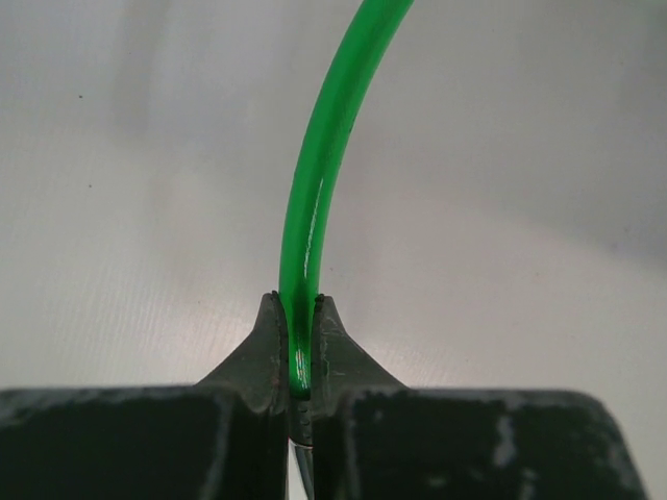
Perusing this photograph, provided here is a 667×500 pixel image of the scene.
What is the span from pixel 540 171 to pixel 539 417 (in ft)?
0.746

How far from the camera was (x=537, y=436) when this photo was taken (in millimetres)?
33

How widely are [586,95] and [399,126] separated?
9.6 centimetres

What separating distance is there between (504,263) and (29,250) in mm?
243

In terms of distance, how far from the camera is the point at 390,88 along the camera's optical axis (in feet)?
0.709

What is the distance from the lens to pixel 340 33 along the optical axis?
8.16 inches

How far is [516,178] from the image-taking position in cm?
23.5

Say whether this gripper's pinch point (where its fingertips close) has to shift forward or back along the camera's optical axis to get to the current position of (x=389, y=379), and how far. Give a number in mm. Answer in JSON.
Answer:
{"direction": "back", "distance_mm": 64}

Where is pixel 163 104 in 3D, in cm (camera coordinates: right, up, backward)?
(-7.9, 6.8, -20.3)

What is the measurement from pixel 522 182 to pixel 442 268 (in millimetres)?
60

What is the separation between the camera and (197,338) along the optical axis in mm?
231

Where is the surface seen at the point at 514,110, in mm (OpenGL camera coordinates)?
(89, 69, -227)

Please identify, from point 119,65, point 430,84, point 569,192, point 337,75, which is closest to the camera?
point 337,75

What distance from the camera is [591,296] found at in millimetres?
257

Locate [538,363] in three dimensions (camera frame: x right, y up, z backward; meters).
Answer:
(0.117, -0.065, -0.262)

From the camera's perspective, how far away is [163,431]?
0.032 meters

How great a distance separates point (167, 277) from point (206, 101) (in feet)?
0.290

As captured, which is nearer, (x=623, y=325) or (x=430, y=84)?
(x=430, y=84)

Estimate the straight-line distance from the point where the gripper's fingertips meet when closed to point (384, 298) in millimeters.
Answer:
98

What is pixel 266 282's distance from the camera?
9.02 inches

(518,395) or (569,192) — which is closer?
(518,395)

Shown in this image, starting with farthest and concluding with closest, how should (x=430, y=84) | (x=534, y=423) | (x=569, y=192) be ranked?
(x=569, y=192) > (x=430, y=84) > (x=534, y=423)

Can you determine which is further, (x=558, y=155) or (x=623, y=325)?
(x=623, y=325)

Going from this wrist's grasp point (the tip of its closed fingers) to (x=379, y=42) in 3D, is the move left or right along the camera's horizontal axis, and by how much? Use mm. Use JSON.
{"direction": "right", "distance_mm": 22}

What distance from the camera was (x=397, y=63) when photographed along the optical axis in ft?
0.702

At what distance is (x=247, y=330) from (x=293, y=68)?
133mm

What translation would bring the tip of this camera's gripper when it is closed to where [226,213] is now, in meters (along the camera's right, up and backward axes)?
(-0.043, 0.037, -0.069)
